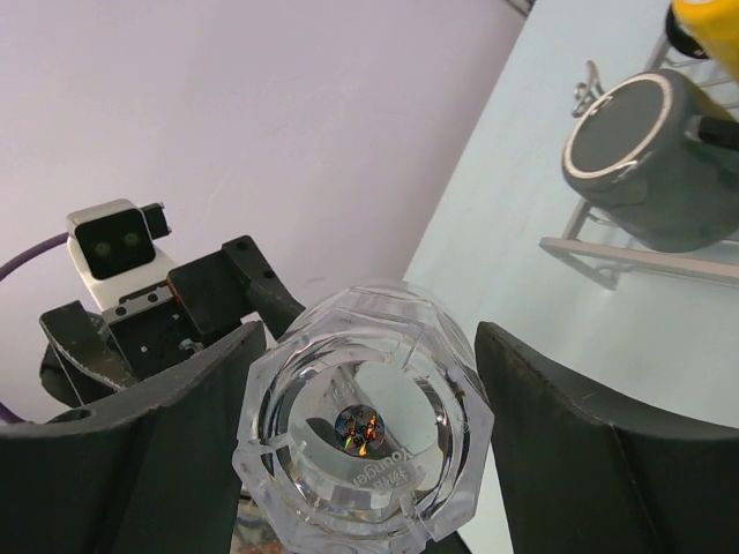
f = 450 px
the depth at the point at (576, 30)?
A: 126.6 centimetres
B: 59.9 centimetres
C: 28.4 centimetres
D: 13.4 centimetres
B: 59.9 centimetres
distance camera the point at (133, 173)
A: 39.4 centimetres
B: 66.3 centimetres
B: 66.3 centimetres
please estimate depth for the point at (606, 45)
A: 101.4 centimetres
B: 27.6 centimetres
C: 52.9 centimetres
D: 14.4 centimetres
C: 52.9 centimetres
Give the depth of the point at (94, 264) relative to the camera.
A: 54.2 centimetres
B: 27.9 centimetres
B: 27.9 centimetres
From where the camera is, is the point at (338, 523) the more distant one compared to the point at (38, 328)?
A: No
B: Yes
A: No
